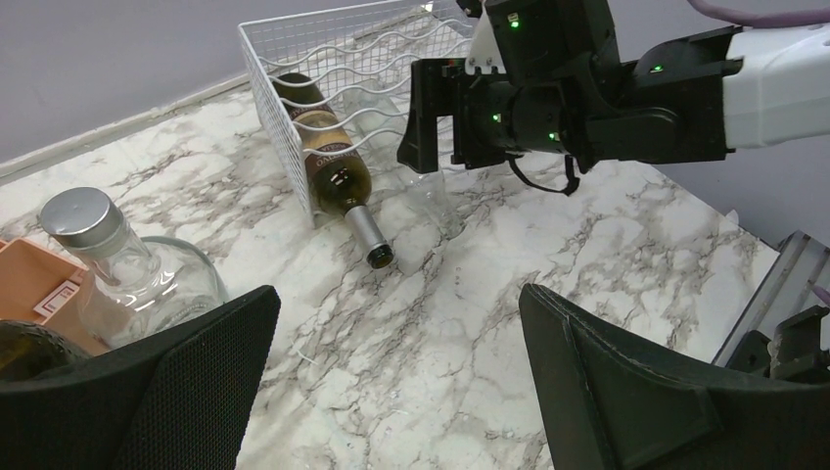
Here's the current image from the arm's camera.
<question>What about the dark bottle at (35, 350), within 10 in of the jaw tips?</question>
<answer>Yes</answer>
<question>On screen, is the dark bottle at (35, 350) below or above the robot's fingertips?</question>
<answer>Below</answer>
